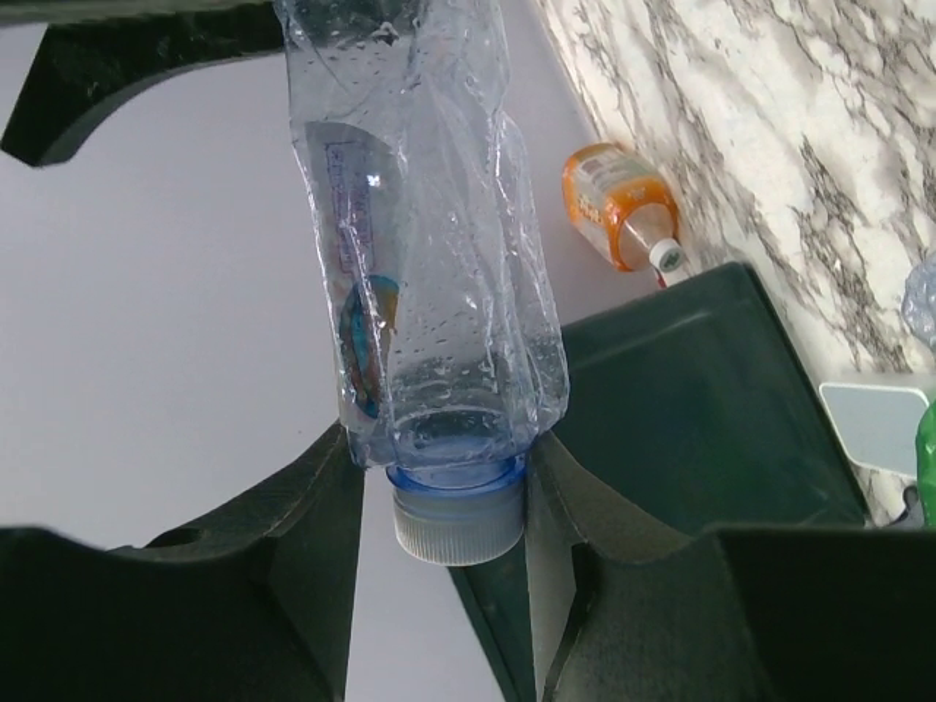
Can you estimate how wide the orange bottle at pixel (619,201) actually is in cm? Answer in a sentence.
I'd say 11.1 centimetres.
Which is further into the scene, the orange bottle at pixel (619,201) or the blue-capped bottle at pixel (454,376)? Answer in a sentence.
It's the orange bottle.
